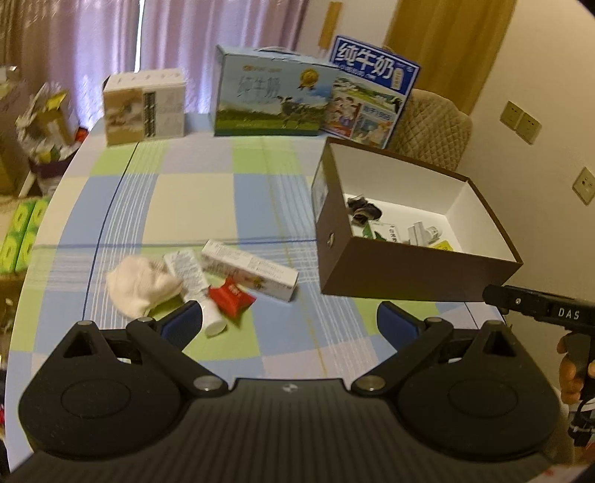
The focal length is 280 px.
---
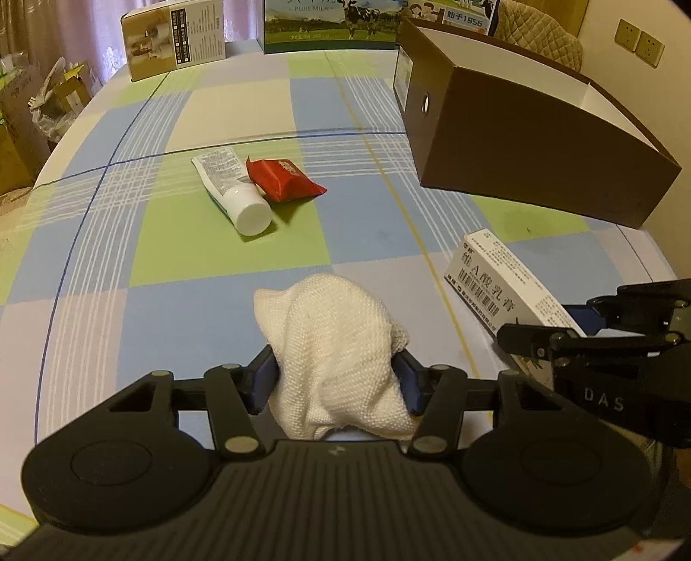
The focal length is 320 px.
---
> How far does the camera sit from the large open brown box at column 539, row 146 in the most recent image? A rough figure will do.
23 centimetres
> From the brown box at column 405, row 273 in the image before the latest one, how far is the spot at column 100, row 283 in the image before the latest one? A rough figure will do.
40 centimetres
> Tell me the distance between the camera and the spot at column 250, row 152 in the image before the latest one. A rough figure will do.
58 centimetres
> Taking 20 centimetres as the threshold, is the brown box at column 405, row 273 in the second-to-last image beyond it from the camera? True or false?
true
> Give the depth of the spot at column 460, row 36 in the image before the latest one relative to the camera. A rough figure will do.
61 centimetres
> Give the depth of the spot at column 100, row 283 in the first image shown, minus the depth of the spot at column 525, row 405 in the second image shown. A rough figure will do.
22 centimetres
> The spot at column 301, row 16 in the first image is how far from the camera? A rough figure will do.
110 centimetres
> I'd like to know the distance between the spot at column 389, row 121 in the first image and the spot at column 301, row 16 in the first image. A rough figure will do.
96 centimetres
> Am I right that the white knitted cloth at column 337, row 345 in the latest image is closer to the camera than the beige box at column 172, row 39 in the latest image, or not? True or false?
true
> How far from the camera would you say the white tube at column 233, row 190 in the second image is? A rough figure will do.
22 centimetres
